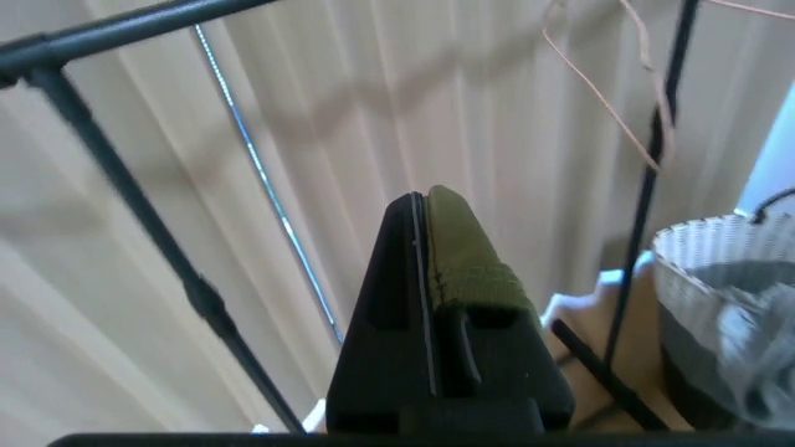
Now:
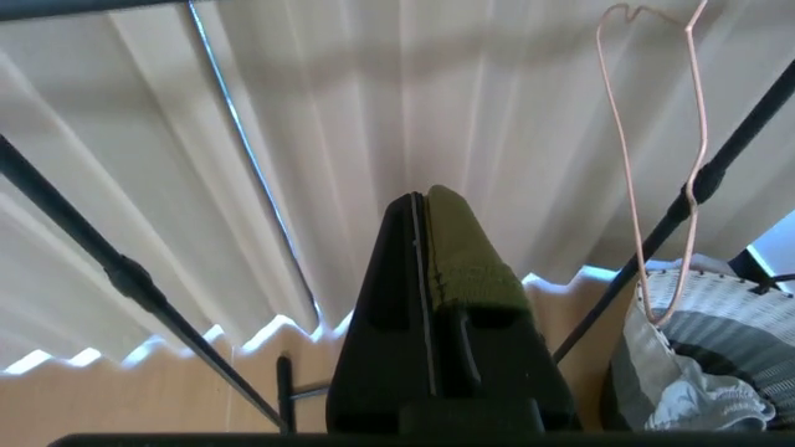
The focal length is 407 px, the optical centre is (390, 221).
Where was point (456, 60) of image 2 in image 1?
[436, 81]
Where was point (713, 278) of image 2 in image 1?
[714, 222]
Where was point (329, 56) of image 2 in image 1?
[333, 99]
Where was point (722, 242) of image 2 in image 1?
[709, 212]
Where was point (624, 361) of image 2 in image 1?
[672, 328]
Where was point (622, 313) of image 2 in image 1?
[650, 300]
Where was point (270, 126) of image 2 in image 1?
[292, 171]
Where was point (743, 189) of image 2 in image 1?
[705, 154]
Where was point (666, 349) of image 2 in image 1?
[704, 289]
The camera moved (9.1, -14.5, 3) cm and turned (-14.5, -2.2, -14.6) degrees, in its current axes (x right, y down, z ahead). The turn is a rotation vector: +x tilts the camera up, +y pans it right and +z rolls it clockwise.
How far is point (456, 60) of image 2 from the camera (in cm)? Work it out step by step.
In image 1: (436, 81)
Lens distortion: small
Without the rotation = (436, 81) rotated by (14.5, 2.2, 14.6) degrees = (512, -27)
Disparity in y = -27 − 60 = -87 px
Pixels from centre = -27 − 221 = -248 px
Depth = (focal length × move down − pixels from centre × move ahead) / disparity = (407 × (-14.5) − (-248) × 3) / (-87) = (-5901.5 − (-744)) / (-87) = -5157.5 / (-87) = 59.3 cm
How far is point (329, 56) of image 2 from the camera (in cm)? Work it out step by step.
In image 1: (333, 99)
Lens distortion: small
Without the rotation = (333, 99) rotated by (14.5, 2.2, 14.6) degrees = (393, -34)
Disparity in y = -34 − 56 = -90 px
Pixels from centre = -34 − 221 = -255 px
Depth = (focal length × move down − pixels from centre × move ahead) / disparity = (407 × (-14.5) − (-255) × 3) / (-90) = (-5901.5 − (-765)) / (-90) = -5136.5 / (-90) = 57.1 cm
